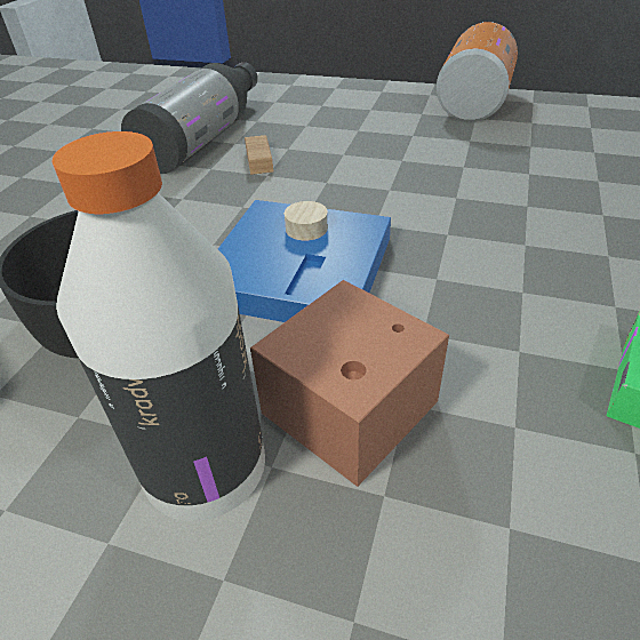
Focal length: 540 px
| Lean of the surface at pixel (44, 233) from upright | 1 deg |
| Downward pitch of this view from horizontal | 42 deg |
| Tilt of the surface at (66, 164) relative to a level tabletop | 0 deg |
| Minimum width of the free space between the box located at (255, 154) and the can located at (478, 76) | 7.5 inches |
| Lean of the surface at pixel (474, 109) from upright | 0 deg |
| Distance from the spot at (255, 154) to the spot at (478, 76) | 9.7 inches |
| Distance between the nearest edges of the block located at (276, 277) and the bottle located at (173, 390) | 3.2 inches |
